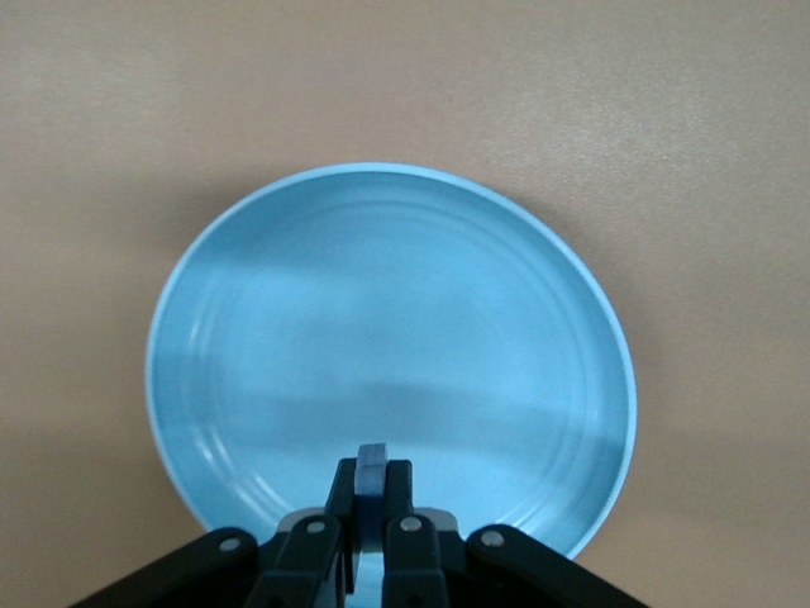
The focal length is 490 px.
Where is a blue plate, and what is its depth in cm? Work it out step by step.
Position in the image: (370, 303)
Opposite edges: (149, 343), (631, 367)
Size in pixels = √((631 - 149)² + (367 - 343)²) = 483 px
True size ≈ 18.8 cm
Distance from the camera = focal length · true size / size in pixels = 490 · 18.8 / 483 = 19.1 cm
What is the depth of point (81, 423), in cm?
24.2
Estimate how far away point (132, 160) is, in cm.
20.7
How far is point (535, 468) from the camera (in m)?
0.21
